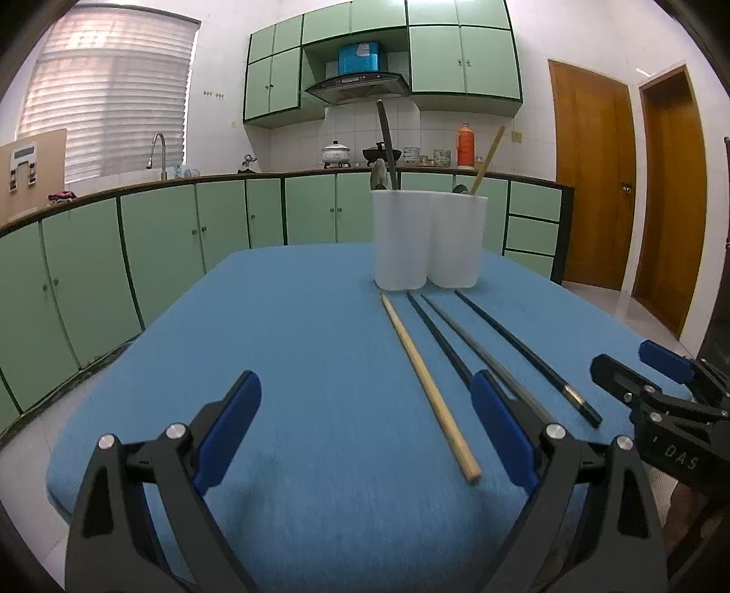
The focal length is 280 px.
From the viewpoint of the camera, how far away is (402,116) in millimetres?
2062

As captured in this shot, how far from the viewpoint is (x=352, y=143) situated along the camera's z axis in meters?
2.296

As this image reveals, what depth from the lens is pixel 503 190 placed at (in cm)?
156.1

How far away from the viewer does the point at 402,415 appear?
15.6 cm

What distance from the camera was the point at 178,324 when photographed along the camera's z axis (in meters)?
0.258

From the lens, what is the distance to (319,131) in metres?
2.344

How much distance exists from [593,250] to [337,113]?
2700mm

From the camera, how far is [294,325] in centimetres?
26.1

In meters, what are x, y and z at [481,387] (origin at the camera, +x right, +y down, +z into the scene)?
(0.045, 0.034, 0.101)

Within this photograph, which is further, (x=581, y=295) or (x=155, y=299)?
(x=581, y=295)

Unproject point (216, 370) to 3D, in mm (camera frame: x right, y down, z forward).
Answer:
(-117, 54, 190)

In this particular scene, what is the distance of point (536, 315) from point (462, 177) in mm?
1629

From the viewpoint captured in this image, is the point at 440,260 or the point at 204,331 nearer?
the point at 204,331

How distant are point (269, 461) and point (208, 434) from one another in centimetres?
6.8

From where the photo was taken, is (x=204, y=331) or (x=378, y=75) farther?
(x=378, y=75)

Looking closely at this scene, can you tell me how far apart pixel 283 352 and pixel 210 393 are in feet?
0.229

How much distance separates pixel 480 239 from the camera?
13.53 inches

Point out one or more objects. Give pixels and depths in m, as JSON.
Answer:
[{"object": "white holder", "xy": [422, 240], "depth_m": 0.335}]
